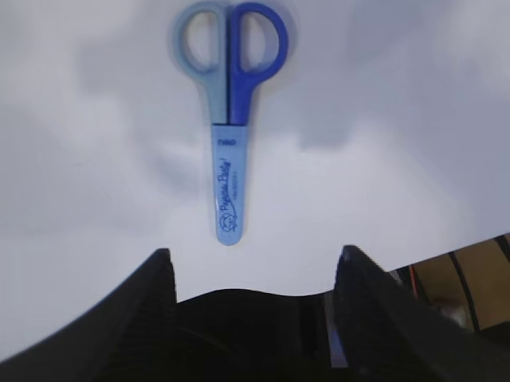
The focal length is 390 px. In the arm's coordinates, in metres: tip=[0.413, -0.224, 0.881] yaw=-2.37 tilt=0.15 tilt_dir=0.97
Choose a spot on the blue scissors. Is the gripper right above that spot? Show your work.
Blue scissors: at (232, 119)
Going straight down, the gripper lands at: (275, 150)
Error right in the image: about -0.021 m
Error up in the image: about 0.017 m
Image right, in the arm's axes = (cos(yaw), sin(yaw)) = (cos(-2.37), sin(-2.37)) = (-0.717, -0.697)
Image up, in the arm's axes = (-sin(yaw), cos(yaw)) = (0.697, -0.717)
Move = error right * image right + error up * image up = -0.021 * (-0.717, -0.697) + 0.017 * (0.697, -0.717) = (0.027, 0.002) m
New position = tip + move = (0.413, -0.224) + (0.027, 0.002) = (0.440, -0.222) m
Distance to move = sqrt(0.027^2 + 0.002^2) = 0.027 m
Lined up (within 0.02 m)? 0.027 >= 0.02, so no
